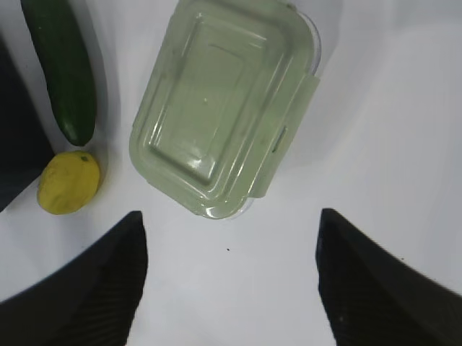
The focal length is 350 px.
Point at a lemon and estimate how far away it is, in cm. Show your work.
Pixel: (69, 179)
Opposite edges: (63, 213), (75, 151)
Span in the image = sqrt((75 - 63)^2 + (213 - 151)^2) = 63 px
True span ≈ 5.9 cm
Depth = focal length * true span / span in the image = 350 * 5.9 / 63 = 32.8 cm
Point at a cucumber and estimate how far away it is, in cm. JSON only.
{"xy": [50, 18], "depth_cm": 31.4}
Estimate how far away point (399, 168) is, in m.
0.231
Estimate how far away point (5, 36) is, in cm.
39.5
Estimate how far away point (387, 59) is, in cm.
22.9
